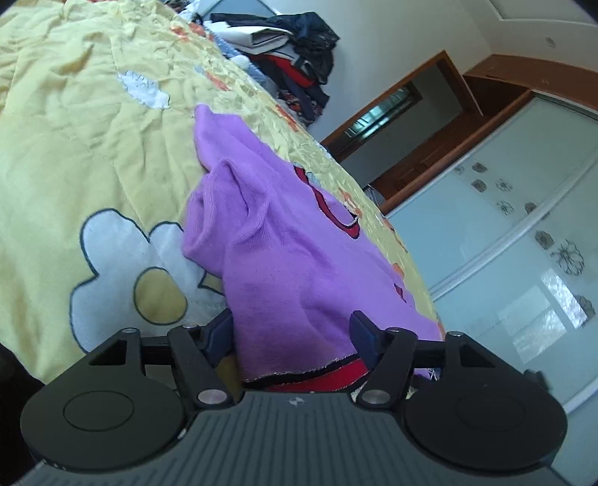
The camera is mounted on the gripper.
- Which is at a greater distance from the camera, the spot at [361, 252] or the wardrobe at [523, 224]? Format: JSON
- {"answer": "wardrobe at [523, 224]"}
- Guess how far the yellow bedspread at [75, 157] is from the lens. (in cm) Format: JSON
- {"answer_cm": 11.6}
- Estimate the distance from the camera to the spot at [317, 95]. (in cm) Format: JSON
- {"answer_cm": 208.5}
- Range to the spot at [441, 38]? (in cm) Format: JSON
- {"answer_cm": 185.7}
- camera to the spot at [476, 370] distance pls
(in cm) Format: JSON
- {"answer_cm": 6.2}
